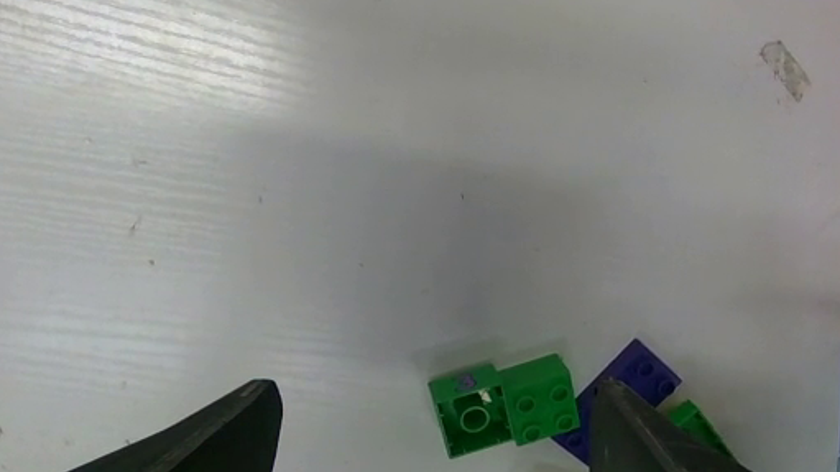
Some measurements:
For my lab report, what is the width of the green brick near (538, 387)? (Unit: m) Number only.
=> 0.031
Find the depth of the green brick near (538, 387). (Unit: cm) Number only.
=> 29.0
